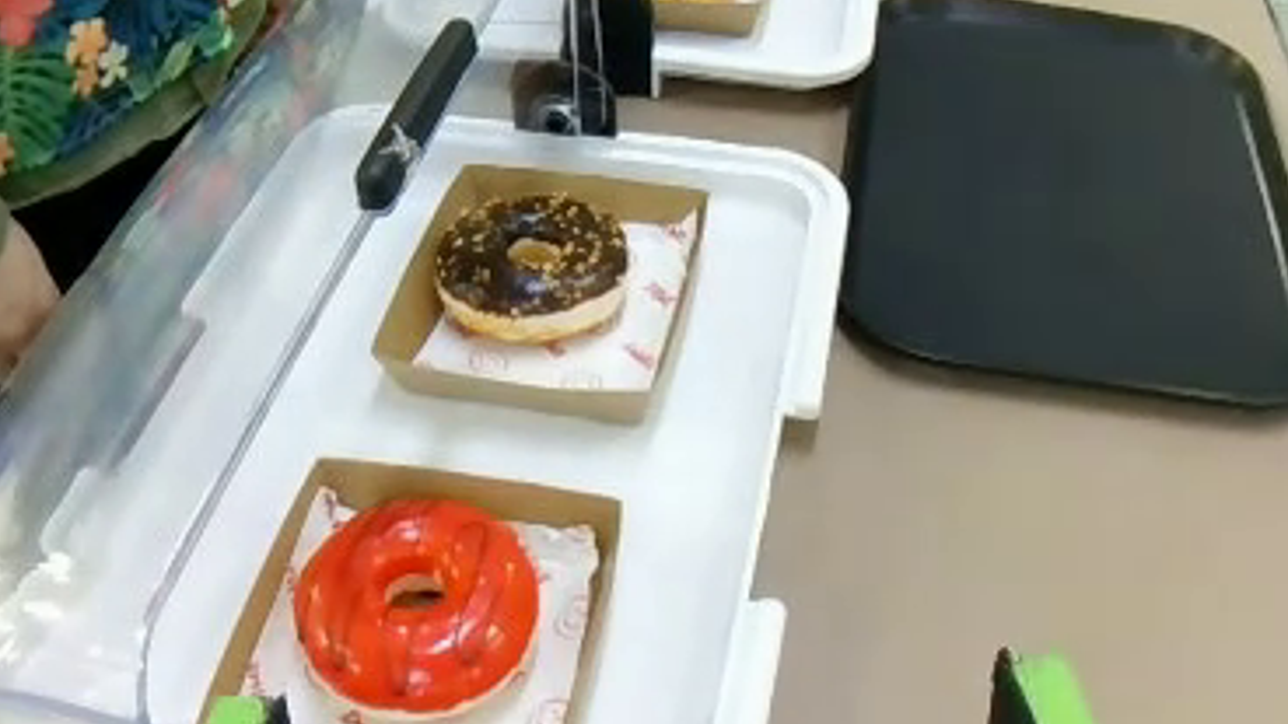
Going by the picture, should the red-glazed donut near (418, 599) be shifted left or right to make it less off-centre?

right

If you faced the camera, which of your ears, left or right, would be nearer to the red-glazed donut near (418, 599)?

right

